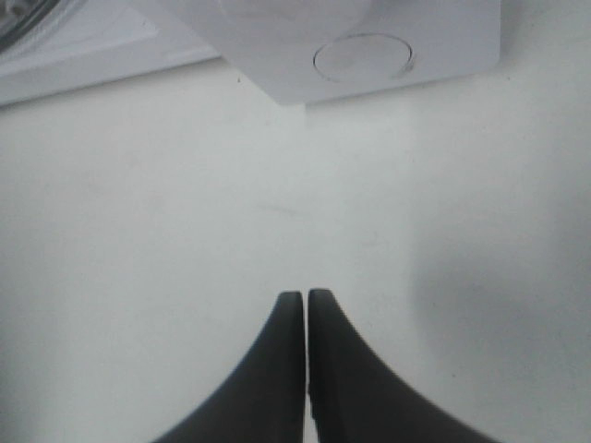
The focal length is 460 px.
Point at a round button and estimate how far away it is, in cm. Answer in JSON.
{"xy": [362, 57], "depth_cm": 16.3}
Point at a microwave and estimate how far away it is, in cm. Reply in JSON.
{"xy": [308, 51], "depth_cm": 16.1}
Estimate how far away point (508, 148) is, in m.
0.190
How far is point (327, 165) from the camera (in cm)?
21.6
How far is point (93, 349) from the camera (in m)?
0.243
